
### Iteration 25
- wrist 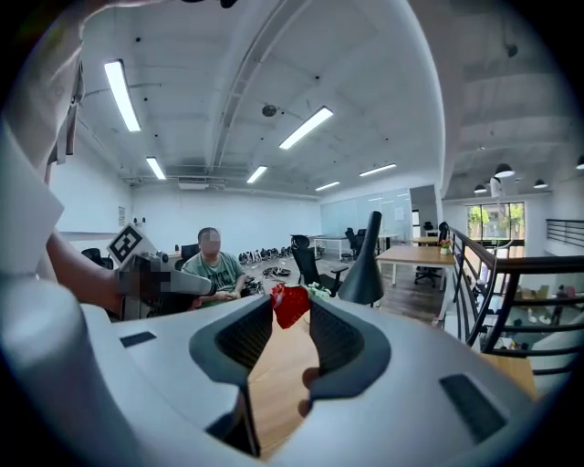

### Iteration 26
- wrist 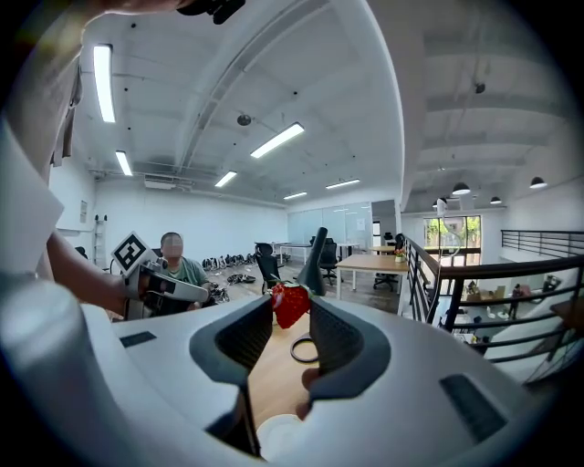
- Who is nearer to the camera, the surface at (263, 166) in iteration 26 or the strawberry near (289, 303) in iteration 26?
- Of the surface at (263, 166) in iteration 26 and the strawberry near (289, 303) in iteration 26, nearest the camera position is the strawberry near (289, 303) in iteration 26.
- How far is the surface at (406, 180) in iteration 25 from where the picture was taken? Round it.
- Measured from the camera, the surface at (406, 180) in iteration 25 is 3.8 meters away.

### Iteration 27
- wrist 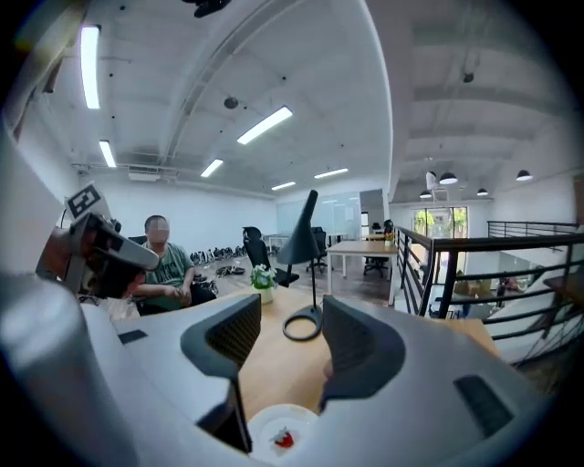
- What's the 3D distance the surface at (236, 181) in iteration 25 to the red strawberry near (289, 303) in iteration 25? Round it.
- The red strawberry near (289, 303) in iteration 25 lies at a distance from the surface at (236, 181) in iteration 25 of about 5.4 meters.
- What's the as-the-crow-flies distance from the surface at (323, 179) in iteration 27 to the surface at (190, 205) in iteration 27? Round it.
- The surface at (323, 179) in iteration 27 and the surface at (190, 205) in iteration 27 sit about 5.3 meters from each other.
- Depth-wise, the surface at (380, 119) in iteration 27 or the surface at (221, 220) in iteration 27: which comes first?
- Looking at the surface at (380, 119) in iteration 27 and the surface at (221, 220) in iteration 27, what sits nearer the lens is the surface at (380, 119) in iteration 27.
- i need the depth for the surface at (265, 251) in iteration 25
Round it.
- The surface at (265, 251) in iteration 25 appears at a camera distance of 5.6 meters.
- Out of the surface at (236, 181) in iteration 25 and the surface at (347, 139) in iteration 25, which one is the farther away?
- Of the surface at (236, 181) in iteration 25 and the surface at (347, 139) in iteration 25, the more remote from the camera is the surface at (236, 181) in iteration 25.
